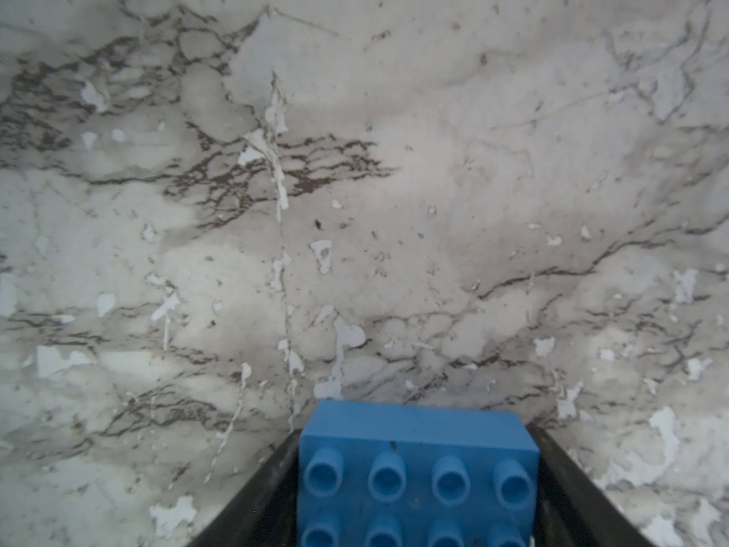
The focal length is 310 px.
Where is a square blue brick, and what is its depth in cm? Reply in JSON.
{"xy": [417, 479], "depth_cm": 8.1}
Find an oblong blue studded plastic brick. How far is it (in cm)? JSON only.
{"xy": [386, 481], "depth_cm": 8.0}
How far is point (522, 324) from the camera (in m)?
0.099
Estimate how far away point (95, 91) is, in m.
0.093
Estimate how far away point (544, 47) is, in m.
0.094
